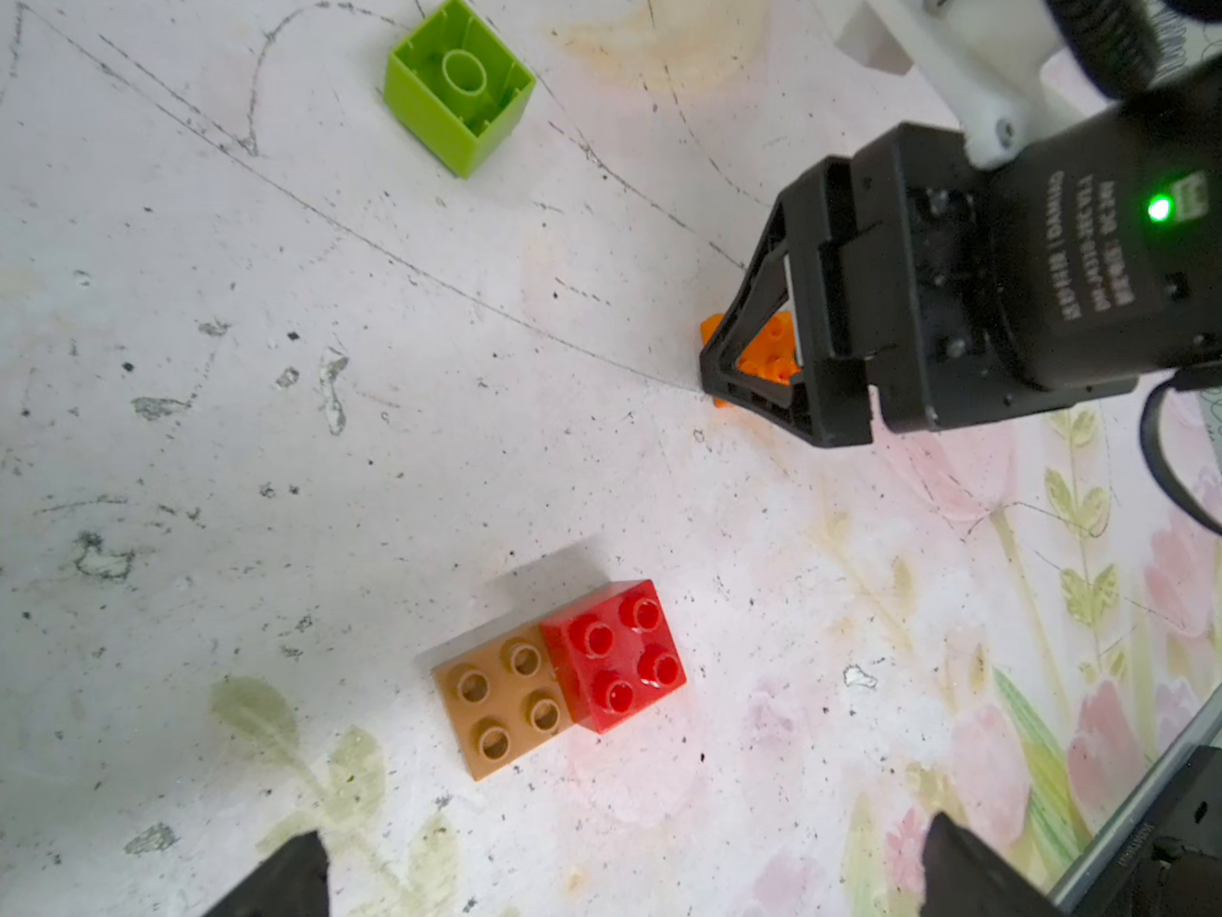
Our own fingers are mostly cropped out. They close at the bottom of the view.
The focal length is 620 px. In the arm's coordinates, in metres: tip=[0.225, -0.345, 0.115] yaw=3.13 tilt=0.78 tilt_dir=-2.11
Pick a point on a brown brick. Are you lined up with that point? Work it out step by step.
Brown brick: pixel (505, 714)
Spot straight below the gripper: (484, 766)
Offset right in the picture ≈ 0.006 m
Offset up in the picture ≈ 0.013 m
Picture right, in the arm's axes = (cos(yaw), sin(yaw)) = (cos(3.13), sin(3.13)) = (-1.000, 0.012)
Picture up, in the arm's axes = (-sin(yaw), cos(yaw)) = (-0.012, -1.000)
Move = offset right × picture right + offset up × picture up = 0.006 × (-1.000, 0.012) + 0.013 × (-0.012, -1.000) = (-0.006, -0.013) m
Target = tip + move = (0.225, -0.345) + (-0.006, -0.013) = (0.219, -0.358) m
Length of the move = √((-0.006)² + (-0.013)²) = 0.014 m
Lined up (within 0.02 m)? 0.014 < 0.02, so yes
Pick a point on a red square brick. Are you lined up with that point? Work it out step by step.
Red square brick: pixel (616, 652)
Spot straight below the gripper: (484, 766)
Offset right in the picture ≈ 0.032 m
Offset up in the picture ≈ 0.029 m
Picture right, in the arm's axes = (cos(yaw), sin(yaw)) = (cos(3.13), sin(3.13)) = (-1.000, 0.012)
Picture up, in the arm's axes = (-sin(yaw), cos(yaw)) = (-0.012, -1.000)
Move = offset right × picture right + offset up × picture up = 0.032 × (-1.000, 0.012) + 0.029 × (-0.012, -1.000) = (-0.032, -0.029) m
Target = tip + move = (0.225, -0.345) + (-0.032, -0.029) = (0.193, -0.374) m
Length of the move = √((-0.032)² + (-0.029)²) = 0.043 m
Lined up (within 0.02 m)? 0.043 ≥ 0.02, so no
